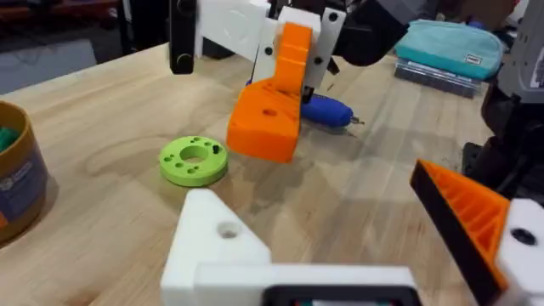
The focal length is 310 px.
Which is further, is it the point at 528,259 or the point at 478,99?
the point at 478,99

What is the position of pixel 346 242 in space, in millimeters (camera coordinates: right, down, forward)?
(87, 98, 350)

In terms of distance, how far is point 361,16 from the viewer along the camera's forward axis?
34.8 cm

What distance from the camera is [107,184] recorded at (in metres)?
0.377

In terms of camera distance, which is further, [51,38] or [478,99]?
[51,38]

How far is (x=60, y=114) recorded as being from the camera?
1.573 feet

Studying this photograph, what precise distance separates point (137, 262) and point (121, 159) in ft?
0.544

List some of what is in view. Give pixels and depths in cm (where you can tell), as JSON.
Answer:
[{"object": "holder", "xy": [223, 242], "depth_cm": 12.7}, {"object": "screwdriver", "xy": [327, 110], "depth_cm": 52.0}, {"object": "bright green ring-shaped disc", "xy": [194, 160]}]

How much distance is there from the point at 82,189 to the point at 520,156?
0.522 m

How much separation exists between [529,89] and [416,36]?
0.488 metres

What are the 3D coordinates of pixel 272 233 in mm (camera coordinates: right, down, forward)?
(3, 87, 349)

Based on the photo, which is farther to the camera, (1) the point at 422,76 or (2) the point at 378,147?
(1) the point at 422,76

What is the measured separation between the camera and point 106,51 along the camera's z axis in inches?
66.73

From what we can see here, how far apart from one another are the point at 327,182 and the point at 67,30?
1.449 m

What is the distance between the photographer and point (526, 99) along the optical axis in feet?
1.095

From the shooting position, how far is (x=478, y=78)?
28.87 inches

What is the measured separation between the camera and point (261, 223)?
1.171 feet

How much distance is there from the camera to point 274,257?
12.69 inches
